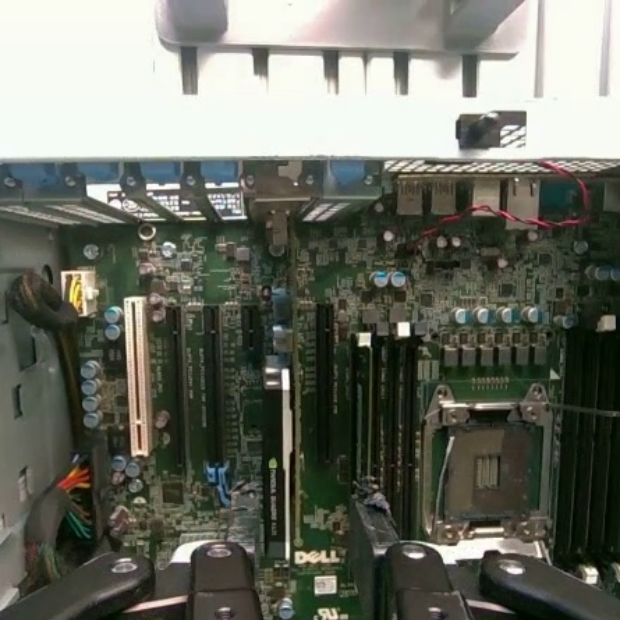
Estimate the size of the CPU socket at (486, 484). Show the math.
Actual size ≈ 8.2 cm
Edge pixels: (486, 401), (486, 537)
Size in pixels = 537 − 401 = 136 px
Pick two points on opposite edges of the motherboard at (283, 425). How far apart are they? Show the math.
Actual size ≈ 28.1 cm
Edge pixels: (107, 445), (596, 392)
Size in pixels = √((596 − 107)² + (445 − 392)²) = 492 px
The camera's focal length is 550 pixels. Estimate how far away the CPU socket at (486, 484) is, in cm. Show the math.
Distance from the camera = focal length × actual size ÷ size in pixels = 550 × 8.2 ÷ 136 = 33.2 cm
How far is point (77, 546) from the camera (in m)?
0.280
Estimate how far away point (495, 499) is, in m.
0.321
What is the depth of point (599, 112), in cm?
15.1
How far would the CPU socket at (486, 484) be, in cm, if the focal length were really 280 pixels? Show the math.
Distance from the camera = focal length × actual size ÷ size in pixels = 280 × 8.2 ÷ 136 = 16.9 cm
